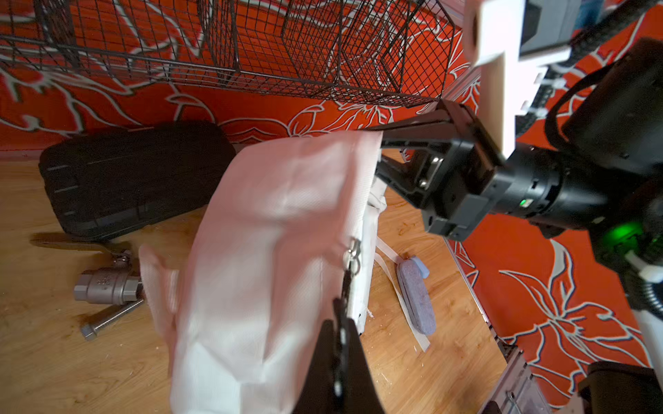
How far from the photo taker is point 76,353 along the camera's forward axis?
0.975 feet

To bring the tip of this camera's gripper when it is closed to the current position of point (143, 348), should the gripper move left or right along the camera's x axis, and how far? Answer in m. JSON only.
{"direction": "left", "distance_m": 0.272}

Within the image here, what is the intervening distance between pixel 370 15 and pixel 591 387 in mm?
598

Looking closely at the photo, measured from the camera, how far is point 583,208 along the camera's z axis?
6.91 inches

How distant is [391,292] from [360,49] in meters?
0.513

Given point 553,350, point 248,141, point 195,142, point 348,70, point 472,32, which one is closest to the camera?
point 472,32

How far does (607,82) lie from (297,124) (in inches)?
20.85

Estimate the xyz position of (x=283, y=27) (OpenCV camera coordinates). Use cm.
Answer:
(-8.4, -25.6, 36.8)

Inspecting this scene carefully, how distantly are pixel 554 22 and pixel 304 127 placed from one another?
537 mm

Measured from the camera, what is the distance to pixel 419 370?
0.517 metres

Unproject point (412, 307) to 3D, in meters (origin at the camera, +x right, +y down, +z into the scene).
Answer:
(0.180, 0.242, 0.553)

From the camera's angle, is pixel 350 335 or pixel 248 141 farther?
pixel 248 141

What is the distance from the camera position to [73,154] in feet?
1.064

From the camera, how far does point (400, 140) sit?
0.170m

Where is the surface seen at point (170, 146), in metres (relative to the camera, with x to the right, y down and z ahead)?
(-0.282, -0.083, 0.392)

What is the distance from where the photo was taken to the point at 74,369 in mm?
291

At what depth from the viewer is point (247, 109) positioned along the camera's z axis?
48.3 centimetres

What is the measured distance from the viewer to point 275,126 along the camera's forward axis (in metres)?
0.562

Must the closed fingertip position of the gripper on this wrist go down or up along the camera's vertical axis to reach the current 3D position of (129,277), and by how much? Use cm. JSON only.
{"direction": "down", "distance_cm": 5.1}

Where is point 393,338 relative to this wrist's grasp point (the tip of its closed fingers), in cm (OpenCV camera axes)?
(12.9, 24.1, 42.7)

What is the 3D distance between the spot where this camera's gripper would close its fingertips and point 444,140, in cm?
13.1

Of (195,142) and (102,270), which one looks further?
(195,142)

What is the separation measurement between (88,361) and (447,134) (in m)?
0.482

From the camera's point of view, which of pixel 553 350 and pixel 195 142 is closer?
pixel 195 142

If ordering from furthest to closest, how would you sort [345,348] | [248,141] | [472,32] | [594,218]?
1. [248,141]
2. [594,218]
3. [472,32]
4. [345,348]

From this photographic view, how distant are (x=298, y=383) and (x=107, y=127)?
50.2 cm

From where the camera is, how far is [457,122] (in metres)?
0.169
